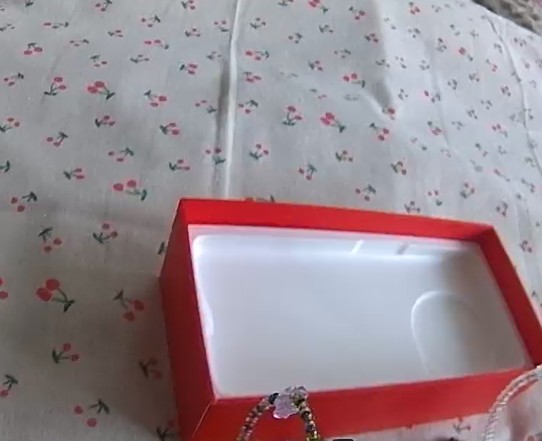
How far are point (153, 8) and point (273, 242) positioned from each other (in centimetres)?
25.8

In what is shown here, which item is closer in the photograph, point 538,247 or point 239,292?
point 239,292

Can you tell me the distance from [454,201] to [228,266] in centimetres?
20.9

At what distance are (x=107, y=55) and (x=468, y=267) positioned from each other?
0.279m

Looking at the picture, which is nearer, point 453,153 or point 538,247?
point 538,247

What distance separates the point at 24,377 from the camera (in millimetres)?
203

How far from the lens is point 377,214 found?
10.21 inches

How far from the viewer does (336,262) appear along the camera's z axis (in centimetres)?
25.6

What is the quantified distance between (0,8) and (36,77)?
101 mm

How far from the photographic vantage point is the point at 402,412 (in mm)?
222

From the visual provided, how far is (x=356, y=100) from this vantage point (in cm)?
39.8

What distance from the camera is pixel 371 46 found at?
0.442 metres

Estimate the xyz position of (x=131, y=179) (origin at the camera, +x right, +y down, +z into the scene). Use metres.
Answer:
(-0.078, -0.025, 0.288)

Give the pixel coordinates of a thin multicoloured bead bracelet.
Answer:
(287, 403)

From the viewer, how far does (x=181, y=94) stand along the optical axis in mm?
347

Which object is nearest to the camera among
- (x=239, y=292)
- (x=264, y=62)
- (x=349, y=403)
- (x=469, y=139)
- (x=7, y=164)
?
(x=349, y=403)

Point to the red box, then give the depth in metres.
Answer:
(512, 289), 0.267 metres

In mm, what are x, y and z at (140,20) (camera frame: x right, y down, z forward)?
(-105, -162, 390)

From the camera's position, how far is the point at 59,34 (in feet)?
1.157
